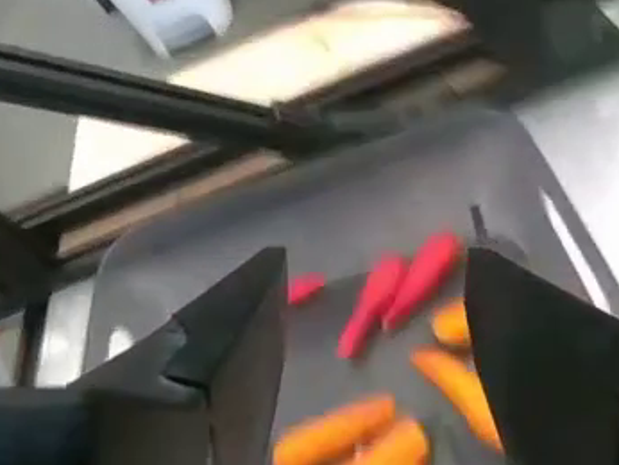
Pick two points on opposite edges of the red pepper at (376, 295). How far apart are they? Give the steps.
Real span: about 5.6 cm
Opposite edges: (345, 357), (397, 254)
Span in the image = sqrt((397 - 345)^2 + (357 - 254)^2) = 115 px
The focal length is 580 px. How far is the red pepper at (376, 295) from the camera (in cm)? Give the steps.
Distance = focal length * real span / span in the image = 580 * 5.6 / 115 = 28.2 cm
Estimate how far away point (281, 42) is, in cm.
47.4
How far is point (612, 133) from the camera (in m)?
0.31
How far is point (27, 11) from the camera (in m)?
2.58
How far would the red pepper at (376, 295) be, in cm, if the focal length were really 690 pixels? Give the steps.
Distance = focal length * real span / span in the image = 690 * 5.6 / 115 = 33.6 cm
